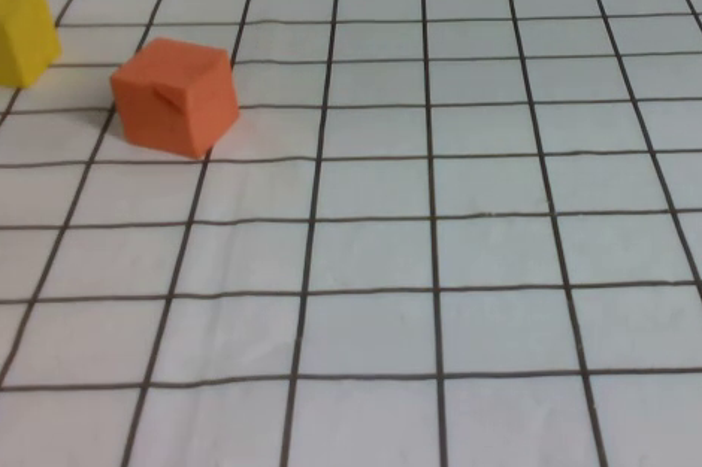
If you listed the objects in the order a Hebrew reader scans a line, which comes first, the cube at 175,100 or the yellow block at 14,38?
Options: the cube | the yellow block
the cube
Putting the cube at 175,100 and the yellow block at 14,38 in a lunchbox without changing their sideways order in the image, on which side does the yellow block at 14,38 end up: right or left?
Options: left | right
left
